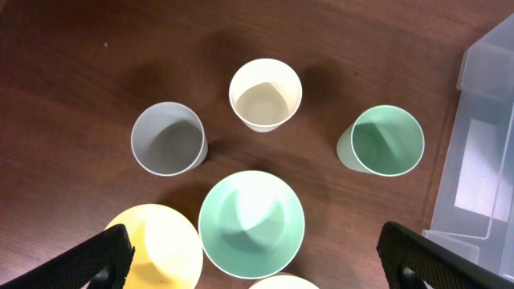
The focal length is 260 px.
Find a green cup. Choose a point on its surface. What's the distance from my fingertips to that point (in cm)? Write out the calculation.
Where the fingertips would meet: pixel (255, 237), depth: about 9.5 cm
Green cup: pixel (252, 220), depth: about 33.9 cm
Ahead = object depth - fingertip depth = 33.9 - 9.5 = 24.4 cm
Right of the fingertips: about -0.6 cm
Down from the fingertips: about 6.4 cm
Total distance = sqrt(ahead^2 + right^2 + down^2) = sqrt(24.4^2 + (-0.6)^2 + 6.4^2) = 25.2 cm
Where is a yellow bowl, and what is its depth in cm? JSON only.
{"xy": [163, 234], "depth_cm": 33.6}
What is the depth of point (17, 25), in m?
0.38
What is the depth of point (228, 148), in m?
0.36
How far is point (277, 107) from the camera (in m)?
0.36
